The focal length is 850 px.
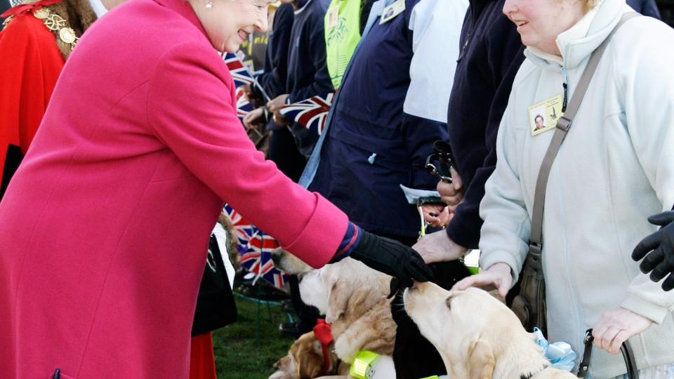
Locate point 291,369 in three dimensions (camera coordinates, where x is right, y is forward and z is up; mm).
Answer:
(-223, 4172, -887)

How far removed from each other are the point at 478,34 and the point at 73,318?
1800 mm

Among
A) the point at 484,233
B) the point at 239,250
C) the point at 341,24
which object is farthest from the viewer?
the point at 239,250

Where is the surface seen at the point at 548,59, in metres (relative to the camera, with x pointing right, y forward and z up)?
(0.60, 2.40, 0.37)

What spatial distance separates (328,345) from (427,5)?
1.60 m

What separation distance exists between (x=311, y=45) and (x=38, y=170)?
12.1ft

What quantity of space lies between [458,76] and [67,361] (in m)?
1.83

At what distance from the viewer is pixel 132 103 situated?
2.03m

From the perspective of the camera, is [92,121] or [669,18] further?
[669,18]

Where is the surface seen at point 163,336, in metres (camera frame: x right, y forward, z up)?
(-0.45, 2.19, -0.38)

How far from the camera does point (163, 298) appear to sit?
7.08 feet

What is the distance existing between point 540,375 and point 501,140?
0.76 m

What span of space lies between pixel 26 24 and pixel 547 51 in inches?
73.2

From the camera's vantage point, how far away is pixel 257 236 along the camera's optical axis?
19.9 feet

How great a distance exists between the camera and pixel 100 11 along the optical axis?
3.27 meters

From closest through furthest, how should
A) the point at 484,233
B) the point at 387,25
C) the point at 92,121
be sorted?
the point at 92,121 < the point at 484,233 < the point at 387,25

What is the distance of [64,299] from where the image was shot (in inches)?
81.1

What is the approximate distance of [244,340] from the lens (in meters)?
5.85

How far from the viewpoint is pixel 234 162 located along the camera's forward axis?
205 cm

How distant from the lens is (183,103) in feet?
6.58

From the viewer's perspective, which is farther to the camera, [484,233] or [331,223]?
[484,233]

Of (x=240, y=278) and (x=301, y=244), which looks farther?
(x=240, y=278)

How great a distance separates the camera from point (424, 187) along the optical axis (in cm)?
375
